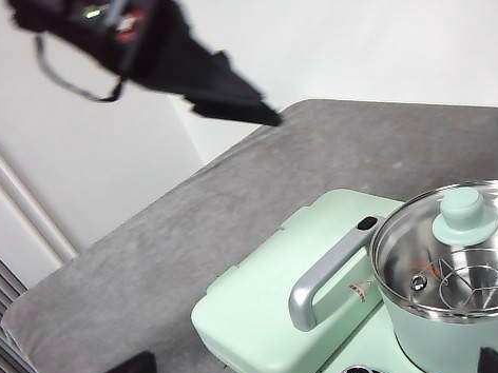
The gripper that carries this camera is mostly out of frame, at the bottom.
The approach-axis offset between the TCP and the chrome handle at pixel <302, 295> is 28 centimetres.
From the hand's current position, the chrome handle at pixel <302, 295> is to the left.
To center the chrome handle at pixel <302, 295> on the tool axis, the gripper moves 1 centimetre left and 12 centimetres down.
